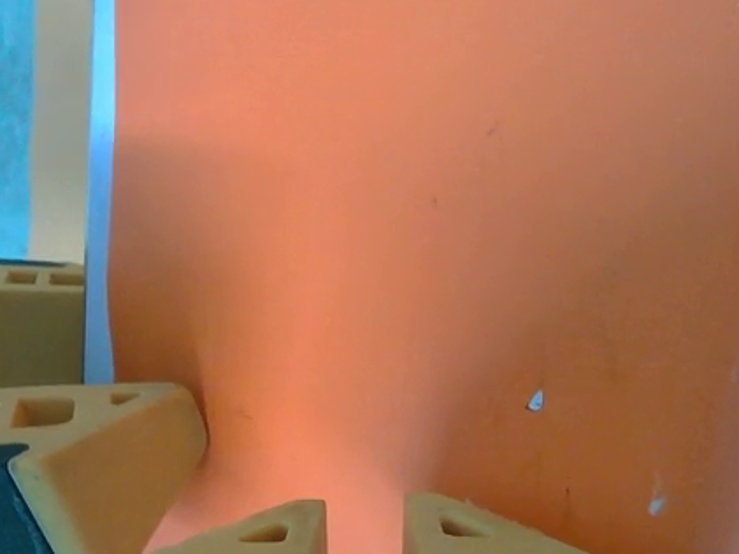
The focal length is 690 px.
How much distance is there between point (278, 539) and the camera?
0.08 meters

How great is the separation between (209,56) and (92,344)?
7.9 cm

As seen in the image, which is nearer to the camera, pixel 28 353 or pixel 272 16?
pixel 272 16

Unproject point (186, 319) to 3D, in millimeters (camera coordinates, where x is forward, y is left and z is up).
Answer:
(143, 38, -9)

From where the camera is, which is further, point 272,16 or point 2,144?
point 2,144

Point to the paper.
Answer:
(508, 125)

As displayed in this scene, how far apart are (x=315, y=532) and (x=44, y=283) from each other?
0.448 feet

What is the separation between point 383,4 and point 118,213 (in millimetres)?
80

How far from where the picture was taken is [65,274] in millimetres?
192

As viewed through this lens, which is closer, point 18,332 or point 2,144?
point 18,332

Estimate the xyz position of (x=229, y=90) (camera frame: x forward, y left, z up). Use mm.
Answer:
(129, 26, 35)

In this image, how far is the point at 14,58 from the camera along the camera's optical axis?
0.36 meters

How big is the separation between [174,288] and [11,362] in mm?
73

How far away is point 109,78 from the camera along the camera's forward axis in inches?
6.06

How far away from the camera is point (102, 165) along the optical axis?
0.16m

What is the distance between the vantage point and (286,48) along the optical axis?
120 mm

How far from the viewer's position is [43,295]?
0.18m

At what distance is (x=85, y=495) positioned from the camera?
0.375ft
